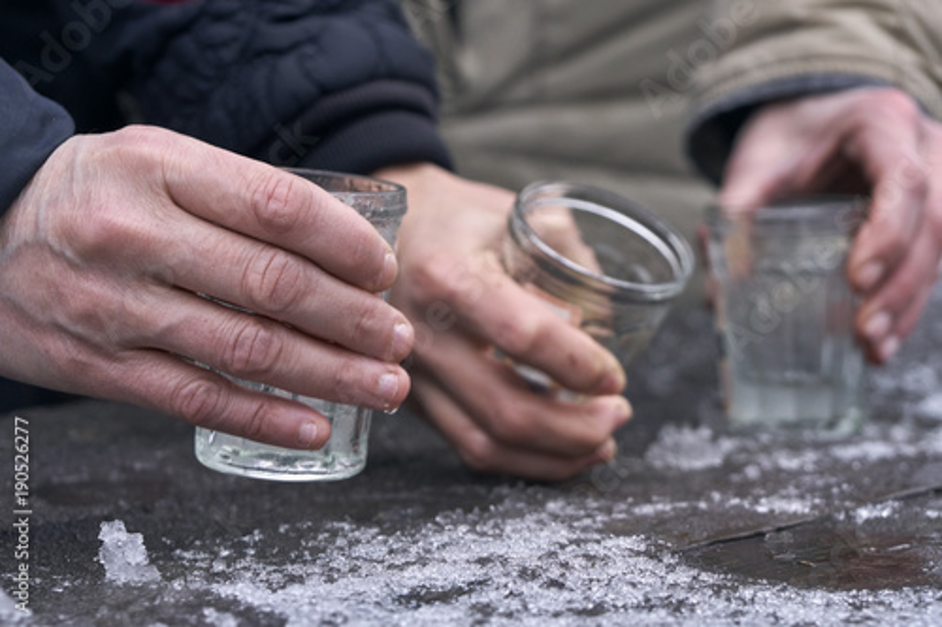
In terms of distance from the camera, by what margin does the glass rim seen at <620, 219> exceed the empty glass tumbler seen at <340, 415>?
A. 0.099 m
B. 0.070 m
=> A
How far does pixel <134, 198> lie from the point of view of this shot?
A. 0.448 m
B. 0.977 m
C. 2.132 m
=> A
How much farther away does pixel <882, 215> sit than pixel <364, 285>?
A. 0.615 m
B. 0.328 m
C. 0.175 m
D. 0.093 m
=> C
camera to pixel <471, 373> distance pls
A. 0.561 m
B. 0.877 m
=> A
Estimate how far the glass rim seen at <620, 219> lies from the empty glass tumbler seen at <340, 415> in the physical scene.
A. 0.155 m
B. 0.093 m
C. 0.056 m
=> A
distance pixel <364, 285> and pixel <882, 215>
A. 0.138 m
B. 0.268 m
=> B
